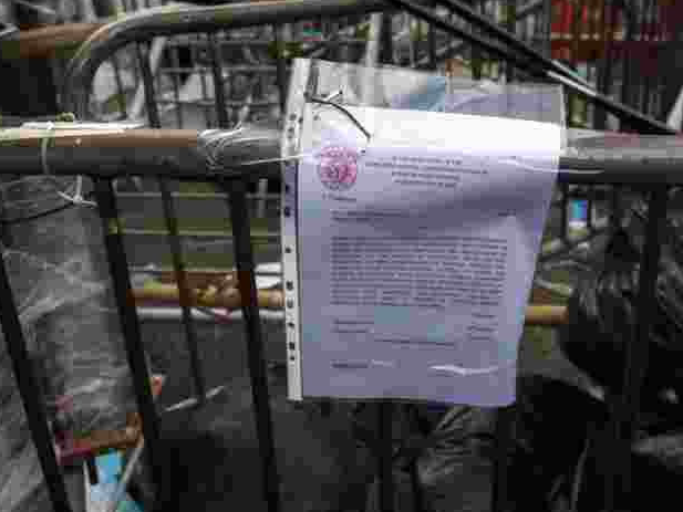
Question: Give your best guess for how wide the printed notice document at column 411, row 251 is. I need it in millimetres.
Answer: 239

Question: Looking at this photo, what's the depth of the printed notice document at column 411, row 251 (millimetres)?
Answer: 754

